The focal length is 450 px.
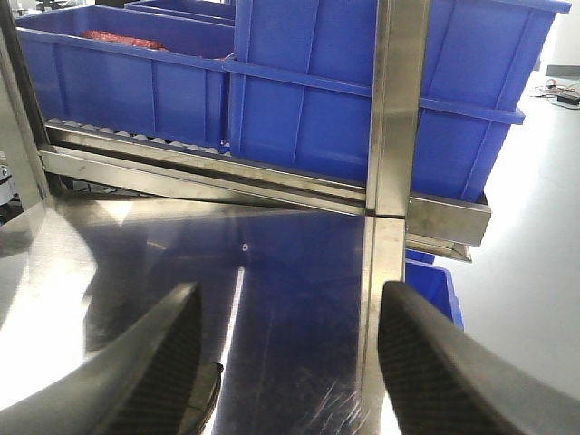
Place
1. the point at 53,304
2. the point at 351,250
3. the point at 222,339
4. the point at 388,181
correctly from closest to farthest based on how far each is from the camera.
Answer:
the point at 222,339 < the point at 53,304 < the point at 351,250 < the point at 388,181

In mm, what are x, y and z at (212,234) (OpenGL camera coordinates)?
(-116, -46, -666)

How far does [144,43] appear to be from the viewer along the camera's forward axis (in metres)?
1.068

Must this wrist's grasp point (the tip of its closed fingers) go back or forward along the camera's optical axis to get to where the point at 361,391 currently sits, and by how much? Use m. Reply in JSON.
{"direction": "forward", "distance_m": 0.294}

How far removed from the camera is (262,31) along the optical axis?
2.311 ft

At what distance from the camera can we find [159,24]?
1.104 metres

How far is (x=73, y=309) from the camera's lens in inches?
20.63

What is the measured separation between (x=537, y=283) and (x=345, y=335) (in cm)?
158.5

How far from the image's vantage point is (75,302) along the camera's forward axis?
1.757 feet

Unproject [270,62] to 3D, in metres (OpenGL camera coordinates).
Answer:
(-0.033, 0.227, -0.726)

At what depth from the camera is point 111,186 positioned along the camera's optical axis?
798 mm

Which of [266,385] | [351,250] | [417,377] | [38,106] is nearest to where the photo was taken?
[417,377]

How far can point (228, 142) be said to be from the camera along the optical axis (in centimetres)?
86.3

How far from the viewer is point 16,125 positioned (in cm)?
76.3

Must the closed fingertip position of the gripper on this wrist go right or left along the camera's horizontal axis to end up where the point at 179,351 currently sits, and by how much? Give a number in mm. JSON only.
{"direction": "left", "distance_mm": 24}

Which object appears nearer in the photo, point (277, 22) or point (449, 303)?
point (277, 22)

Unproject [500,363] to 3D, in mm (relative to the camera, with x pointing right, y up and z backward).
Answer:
(37, -29, -81)

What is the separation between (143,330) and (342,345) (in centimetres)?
40.1

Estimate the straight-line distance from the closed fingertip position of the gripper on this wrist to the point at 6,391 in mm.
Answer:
430

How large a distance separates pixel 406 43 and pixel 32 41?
0.678 meters

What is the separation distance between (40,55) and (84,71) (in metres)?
0.088

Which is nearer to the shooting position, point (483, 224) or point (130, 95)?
point (483, 224)

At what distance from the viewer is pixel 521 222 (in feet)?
7.146

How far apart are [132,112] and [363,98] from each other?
17.59 inches

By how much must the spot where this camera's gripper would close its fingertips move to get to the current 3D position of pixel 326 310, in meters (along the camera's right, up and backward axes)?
(0.041, -0.092, -0.392)

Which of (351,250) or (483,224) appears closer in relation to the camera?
(351,250)

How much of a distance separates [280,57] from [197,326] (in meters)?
0.658
